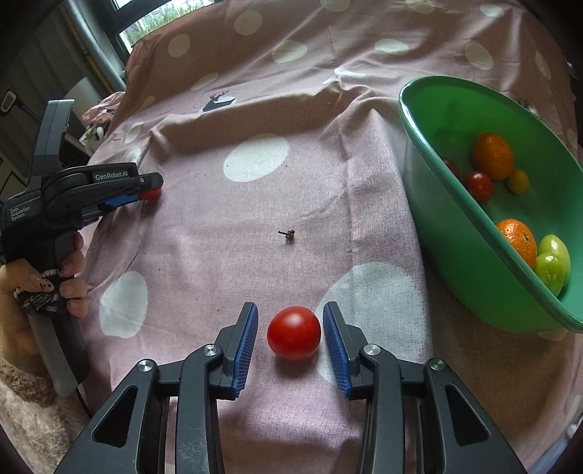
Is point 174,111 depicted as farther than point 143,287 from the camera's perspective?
Yes

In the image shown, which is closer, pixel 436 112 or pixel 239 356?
pixel 239 356

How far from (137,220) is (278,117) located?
0.191m

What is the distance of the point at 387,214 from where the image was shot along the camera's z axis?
0.389 ft

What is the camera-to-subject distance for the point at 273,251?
156mm

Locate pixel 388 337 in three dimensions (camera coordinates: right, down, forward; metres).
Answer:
(0.046, 0.041, 0.093)

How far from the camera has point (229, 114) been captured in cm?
21.7

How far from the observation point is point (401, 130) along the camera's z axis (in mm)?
165

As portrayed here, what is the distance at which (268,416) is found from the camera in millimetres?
83

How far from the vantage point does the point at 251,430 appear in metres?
0.076

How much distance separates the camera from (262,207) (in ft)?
0.580

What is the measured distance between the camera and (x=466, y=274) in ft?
0.257

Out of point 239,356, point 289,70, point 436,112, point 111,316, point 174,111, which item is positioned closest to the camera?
point 239,356

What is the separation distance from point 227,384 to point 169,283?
0.123 m

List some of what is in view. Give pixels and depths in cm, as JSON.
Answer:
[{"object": "tomato", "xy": [152, 194], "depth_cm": 20.7}, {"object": "small dry stem", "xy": [289, 235], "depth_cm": 15.5}, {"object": "green bowl", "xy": [455, 233], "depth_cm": 7.3}]

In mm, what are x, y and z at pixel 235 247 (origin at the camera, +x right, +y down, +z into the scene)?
(-41, -3, 165)

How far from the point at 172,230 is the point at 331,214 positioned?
143mm

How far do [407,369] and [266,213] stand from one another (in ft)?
0.469
